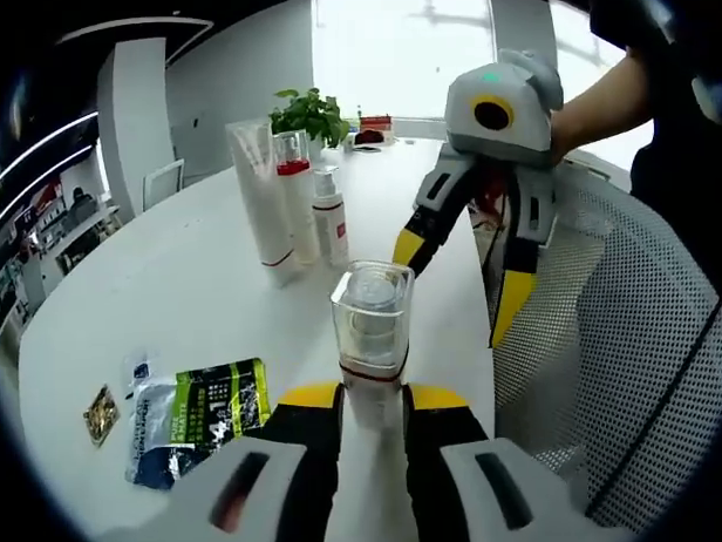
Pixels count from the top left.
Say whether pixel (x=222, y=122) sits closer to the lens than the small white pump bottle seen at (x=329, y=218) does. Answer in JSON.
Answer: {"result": false}
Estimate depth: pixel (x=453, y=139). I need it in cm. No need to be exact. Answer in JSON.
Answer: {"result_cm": 16}
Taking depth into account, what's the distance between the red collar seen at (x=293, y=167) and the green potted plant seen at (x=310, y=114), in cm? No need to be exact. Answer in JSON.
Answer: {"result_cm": 77}
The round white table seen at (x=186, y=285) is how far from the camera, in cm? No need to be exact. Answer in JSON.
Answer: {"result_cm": 30}
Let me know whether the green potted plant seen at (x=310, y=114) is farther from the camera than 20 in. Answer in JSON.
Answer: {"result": true}
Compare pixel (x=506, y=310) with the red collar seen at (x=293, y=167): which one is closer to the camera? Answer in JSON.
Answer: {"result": "pixel (x=506, y=310)"}
